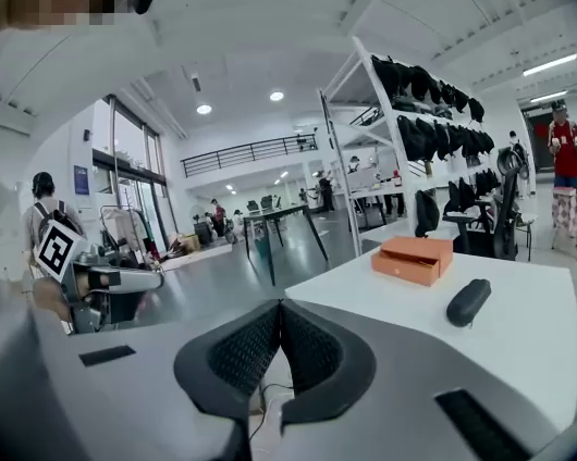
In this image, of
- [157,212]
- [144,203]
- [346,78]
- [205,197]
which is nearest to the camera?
[346,78]

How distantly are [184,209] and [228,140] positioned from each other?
9.559 feet

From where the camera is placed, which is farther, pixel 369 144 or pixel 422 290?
pixel 369 144

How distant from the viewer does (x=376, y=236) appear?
4.181 ft

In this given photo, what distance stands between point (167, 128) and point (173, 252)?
430.9 cm

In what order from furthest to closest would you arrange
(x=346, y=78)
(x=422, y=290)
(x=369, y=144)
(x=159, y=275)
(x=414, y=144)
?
(x=369, y=144) > (x=346, y=78) > (x=414, y=144) > (x=422, y=290) > (x=159, y=275)

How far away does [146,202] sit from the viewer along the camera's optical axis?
3.691m

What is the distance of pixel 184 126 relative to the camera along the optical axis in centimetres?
483.1

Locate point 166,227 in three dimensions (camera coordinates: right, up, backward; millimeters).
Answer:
(-3856, 29, -4486)

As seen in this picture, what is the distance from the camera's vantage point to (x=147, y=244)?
289.4 centimetres

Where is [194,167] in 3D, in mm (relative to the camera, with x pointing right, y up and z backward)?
(-3332, 2172, -5076)

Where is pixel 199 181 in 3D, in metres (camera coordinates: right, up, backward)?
(-3.061, 1.674, -5.092)

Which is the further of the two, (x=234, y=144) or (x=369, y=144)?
(x=234, y=144)

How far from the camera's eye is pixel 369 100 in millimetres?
1216

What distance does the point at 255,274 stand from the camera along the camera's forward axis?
7.199 feet

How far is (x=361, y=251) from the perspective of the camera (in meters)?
1.429

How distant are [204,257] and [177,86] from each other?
4.808 metres

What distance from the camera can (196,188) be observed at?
16.739 ft

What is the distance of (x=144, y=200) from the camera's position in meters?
3.589

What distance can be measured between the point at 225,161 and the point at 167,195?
7.817 feet

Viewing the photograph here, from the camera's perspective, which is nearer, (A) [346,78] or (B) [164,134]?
(A) [346,78]

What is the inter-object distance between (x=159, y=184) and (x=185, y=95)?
2955 mm

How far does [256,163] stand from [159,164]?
343.4 cm
